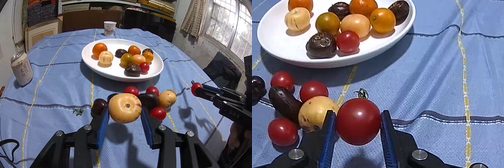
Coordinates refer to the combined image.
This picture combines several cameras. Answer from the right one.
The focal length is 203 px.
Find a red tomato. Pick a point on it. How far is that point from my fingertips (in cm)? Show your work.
Where the fingertips would meet: at (360, 121), depth ≈ 12.9 cm
Red tomato: at (359, 121), depth ≈ 11.5 cm
Ahead = object depth - fingertip depth = 11.5 - 12.9 = -1.4 cm
Right of the fingertips ≈ 0.0 cm
Down from the fingertips ≈ -0.4 cm
Total distance = sqrt(ahead^2 + right^2 + down^2) = sqrt((-1.4)^2 + 0.0^2 + (-0.4)^2) = 1.5 cm
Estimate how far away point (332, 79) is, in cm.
25.2
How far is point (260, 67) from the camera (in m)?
0.28
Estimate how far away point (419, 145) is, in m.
0.17
